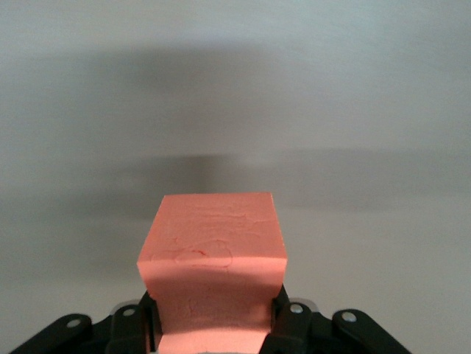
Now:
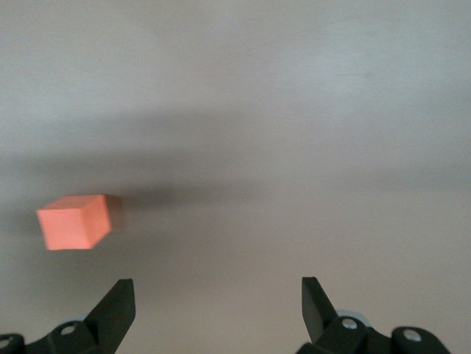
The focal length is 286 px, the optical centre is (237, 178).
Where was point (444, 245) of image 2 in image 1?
[296, 239]
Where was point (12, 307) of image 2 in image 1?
out of view
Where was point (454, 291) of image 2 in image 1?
[314, 293]
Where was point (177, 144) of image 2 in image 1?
out of view
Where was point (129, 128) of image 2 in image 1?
out of view
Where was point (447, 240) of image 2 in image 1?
[299, 232]
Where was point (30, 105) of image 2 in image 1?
out of view
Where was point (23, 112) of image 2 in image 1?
out of view
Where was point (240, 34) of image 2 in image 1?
out of view
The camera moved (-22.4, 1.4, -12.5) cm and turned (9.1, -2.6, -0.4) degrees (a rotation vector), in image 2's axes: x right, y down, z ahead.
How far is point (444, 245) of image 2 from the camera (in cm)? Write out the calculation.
In image 1: (296, 239)
Lens distortion: small
With the camera's turn undone = (296, 239) rotated by (-9.1, 2.6, 0.4) degrees = (312, 290)
Shift in x = 312 - 444 = -132 px
Pixels from centre = 312 - 237 = 75 px
Depth = (focal length · move right - pixels from centre · move ahead) / shift = (286 · (-22.4) - 75 · (-12.5)) / (-132) = (-6406.4 - (-937.5)) / (-132) = -5468.9 / (-132) = 41.4 cm
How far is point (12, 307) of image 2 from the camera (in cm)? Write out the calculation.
In image 1: out of view, so can't triangulate
Depth ≈ 49.7 cm
